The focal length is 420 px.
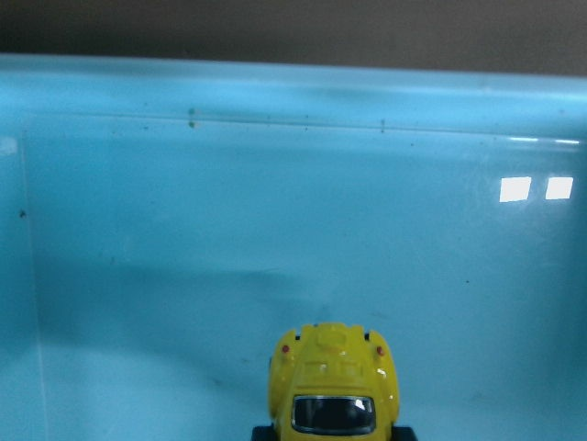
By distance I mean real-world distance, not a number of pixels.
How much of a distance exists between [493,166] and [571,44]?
0.058 meters

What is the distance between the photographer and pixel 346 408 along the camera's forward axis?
0.125 meters

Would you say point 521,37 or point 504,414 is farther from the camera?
point 504,414

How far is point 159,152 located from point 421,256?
130 mm

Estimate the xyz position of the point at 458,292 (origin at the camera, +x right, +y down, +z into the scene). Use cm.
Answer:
(7.6, 3.4, 19.9)

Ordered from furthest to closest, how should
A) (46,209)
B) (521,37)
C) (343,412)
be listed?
1. (46,209)
2. (521,37)
3. (343,412)

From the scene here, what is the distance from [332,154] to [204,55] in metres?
0.071

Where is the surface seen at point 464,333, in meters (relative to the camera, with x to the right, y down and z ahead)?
(0.081, 0.054, 0.202)

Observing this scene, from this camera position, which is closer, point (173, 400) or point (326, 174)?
point (326, 174)

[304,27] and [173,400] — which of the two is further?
[173,400]

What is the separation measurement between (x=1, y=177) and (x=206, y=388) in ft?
0.458

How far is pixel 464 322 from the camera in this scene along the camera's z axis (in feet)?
0.660

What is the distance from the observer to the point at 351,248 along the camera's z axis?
19.7cm

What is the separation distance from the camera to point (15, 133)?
19.3cm

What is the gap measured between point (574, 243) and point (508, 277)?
0.106 ft

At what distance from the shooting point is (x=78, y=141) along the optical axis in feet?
0.637

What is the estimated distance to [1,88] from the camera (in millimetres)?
191

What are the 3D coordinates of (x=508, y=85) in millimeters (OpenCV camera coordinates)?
(91, -56, 180)

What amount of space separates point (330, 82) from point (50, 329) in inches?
7.17

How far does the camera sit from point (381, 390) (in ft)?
0.447

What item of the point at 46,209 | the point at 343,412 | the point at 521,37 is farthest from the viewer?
the point at 46,209

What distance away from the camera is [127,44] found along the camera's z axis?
185mm

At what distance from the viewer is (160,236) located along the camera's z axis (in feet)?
0.660
